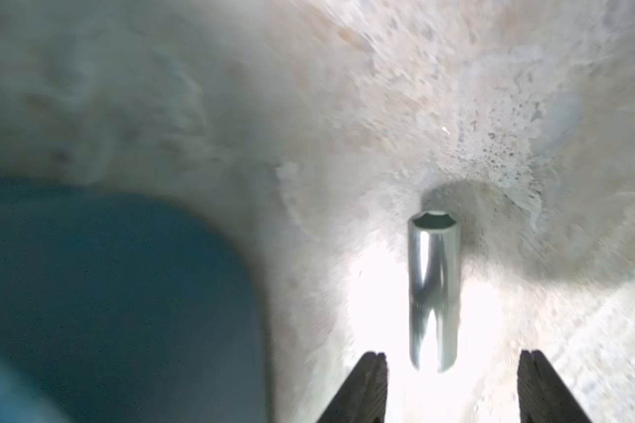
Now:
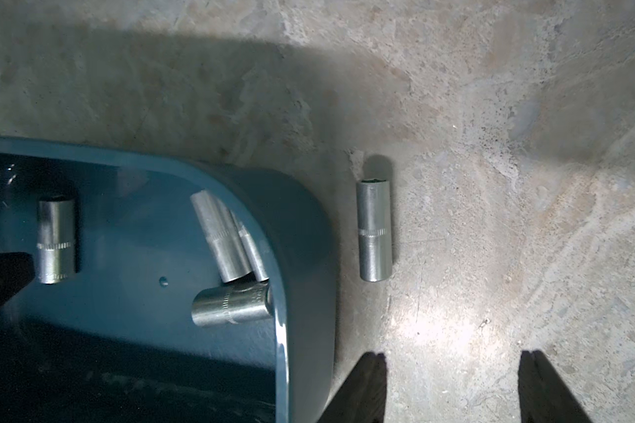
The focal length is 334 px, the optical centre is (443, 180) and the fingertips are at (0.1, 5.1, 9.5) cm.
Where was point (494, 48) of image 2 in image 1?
[516, 1]
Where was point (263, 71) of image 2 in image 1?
[111, 22]
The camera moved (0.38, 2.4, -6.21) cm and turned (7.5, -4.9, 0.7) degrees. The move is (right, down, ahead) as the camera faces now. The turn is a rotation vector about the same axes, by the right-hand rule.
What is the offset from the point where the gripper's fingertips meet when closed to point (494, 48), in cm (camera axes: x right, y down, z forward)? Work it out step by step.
In image 1: (516, 1)
Lens distortion: small
With the camera's turn undone = (516, 1) rotated by (-7.5, 4.9, -0.7) degrees = (539, 50)
Shift in x = 539 - 494 = 45 px
Pixels from centre = 539 - 443 = 96 px
Depth = (focal length × move right - pixels from centre × move ahead) / shift = (334 × 0.38 - 96 × (-6.21)) / 45 = (126.92 - (-596.16)) / 45 = 723.08 / 45 = 16.1 cm
Right of the camera ≈ 2.5 cm
Down from the camera ≈ -5.9 cm
From the fingertips = (right, down, depth) - fingertips = (2.5, -5.9, 16.1) - (0.1, 5.1, 9.5) = (2.4, -11.0, 6.6) cm
Between the fingers? no
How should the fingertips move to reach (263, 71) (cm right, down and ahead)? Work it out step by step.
In image 1: (111, 22)
Lens distortion: small
With the camera's turn undone = (111, 22) rotated by (-7.5, 4.9, -0.7) degrees = (176, 85)
Shift in x = 176 - 263 = -87 px
Pixels from centre = 176 - 443 = -267 px
Depth = (focal length × move right - pixels from centre × move ahead) / shift = (334 × 0.38 - (-267) × (-6.21)) / (-87) = (126.92 - 1658.07) / (-87) = -1531.15 / (-87) = 17.6 cm
Right of the camera ≈ -9.5 cm
Down from the camera ≈ -5.3 cm
From the fingertips = (right, down, depth) - fingertips = (-9.5, -5.3, 17.6) - (0.1, 5.1, 9.5) = (-9.6, -10.4, 8.1) cm
Between the fingers? no
